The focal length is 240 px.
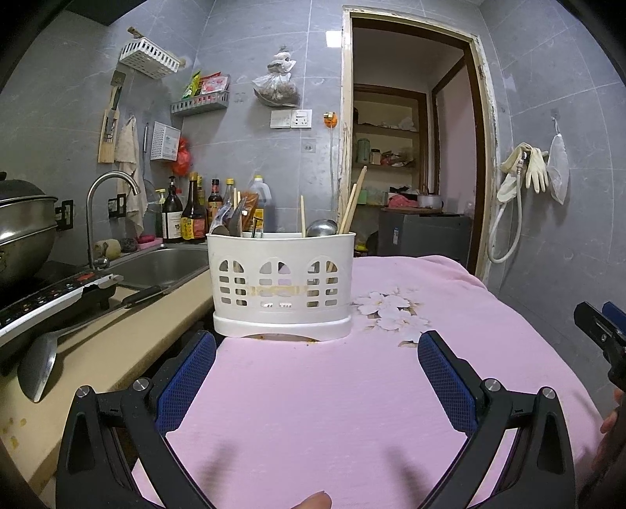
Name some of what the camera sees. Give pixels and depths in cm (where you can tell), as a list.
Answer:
- pink cloth-covered table (333, 403): 18.7 cm
- white slotted utensil holder (281, 283): 27.2 cm
- metal ladle (321, 228): 32.5 cm
- doorway (414, 168): 206.4 cm
- sink (156, 268): 71.6 cm
- steel pot (23, 227)

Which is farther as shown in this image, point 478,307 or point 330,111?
point 330,111

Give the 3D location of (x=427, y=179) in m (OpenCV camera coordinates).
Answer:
(1.053, -0.784, 1.957)

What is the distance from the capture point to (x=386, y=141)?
6.768 ft

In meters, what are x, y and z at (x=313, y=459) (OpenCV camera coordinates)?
(-0.001, 0.138, 0.129)

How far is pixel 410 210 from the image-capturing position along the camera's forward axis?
4.335ft

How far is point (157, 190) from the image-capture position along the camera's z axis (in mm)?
802

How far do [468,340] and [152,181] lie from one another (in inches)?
43.50

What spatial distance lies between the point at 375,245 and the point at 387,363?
5.487 feet

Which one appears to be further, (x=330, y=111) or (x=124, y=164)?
(x=330, y=111)

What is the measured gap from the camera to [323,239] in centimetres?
26.6

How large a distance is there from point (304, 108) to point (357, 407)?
40.21 inches

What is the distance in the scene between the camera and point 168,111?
757 millimetres

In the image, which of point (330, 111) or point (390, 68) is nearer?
point (330, 111)

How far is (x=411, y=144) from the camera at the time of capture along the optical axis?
6.706 ft

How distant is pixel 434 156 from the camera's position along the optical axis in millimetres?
1829

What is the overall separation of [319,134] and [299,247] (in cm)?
79.7

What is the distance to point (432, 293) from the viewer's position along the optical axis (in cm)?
44.6
